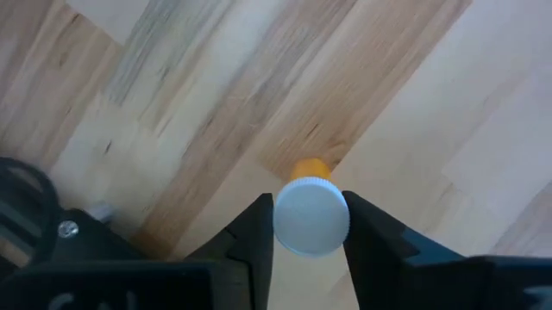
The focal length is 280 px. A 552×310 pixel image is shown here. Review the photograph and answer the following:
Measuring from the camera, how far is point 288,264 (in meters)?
0.163

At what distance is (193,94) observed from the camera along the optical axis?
15.0cm

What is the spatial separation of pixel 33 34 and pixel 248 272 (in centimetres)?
18.1

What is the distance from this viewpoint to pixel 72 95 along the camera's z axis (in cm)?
15.5

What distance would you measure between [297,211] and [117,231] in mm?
133

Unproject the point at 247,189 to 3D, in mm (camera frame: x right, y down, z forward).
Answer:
(-17, 17, 156)

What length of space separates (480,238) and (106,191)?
214 mm

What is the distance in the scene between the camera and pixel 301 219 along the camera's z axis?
0.293 feet

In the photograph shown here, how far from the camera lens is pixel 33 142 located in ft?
0.533

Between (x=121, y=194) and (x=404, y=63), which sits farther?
(x=121, y=194)

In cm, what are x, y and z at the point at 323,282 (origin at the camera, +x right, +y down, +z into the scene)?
(2.6, 7.3, 16.3)

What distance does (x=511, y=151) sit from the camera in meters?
0.141

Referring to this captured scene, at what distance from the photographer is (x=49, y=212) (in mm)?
156

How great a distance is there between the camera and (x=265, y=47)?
0.142 metres

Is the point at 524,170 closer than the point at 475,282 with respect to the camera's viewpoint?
No

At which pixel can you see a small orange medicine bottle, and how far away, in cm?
[310,166], 13.7 cm

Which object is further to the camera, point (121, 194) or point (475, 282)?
point (121, 194)

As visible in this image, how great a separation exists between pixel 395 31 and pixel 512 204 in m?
0.110
